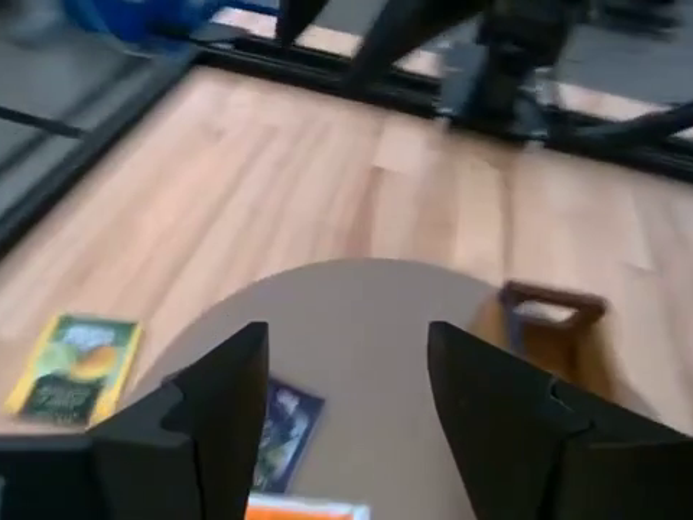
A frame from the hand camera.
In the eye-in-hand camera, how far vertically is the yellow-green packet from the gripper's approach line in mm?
Around 121 mm down, I think.

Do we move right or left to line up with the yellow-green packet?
I'm going with left.

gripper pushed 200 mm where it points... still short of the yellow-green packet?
No.

